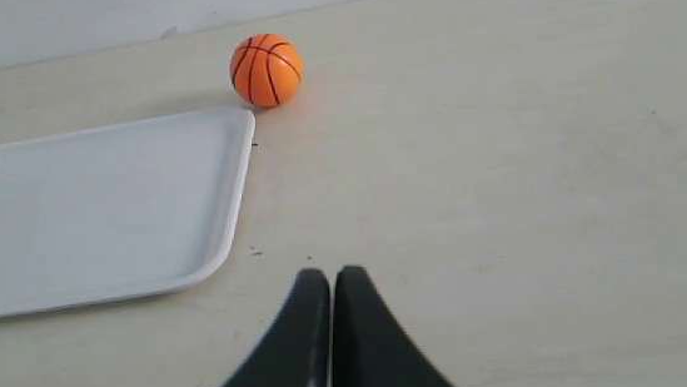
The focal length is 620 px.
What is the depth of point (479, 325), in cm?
30.8
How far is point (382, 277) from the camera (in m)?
0.330
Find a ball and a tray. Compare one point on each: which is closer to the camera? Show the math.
Ball: pixel (268, 69), depth ≈ 49.9 cm
Tray: pixel (11, 288), depth ≈ 40.6 cm
Depths: 40.6 < 49.9
Closer: tray
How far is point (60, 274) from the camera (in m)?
0.407
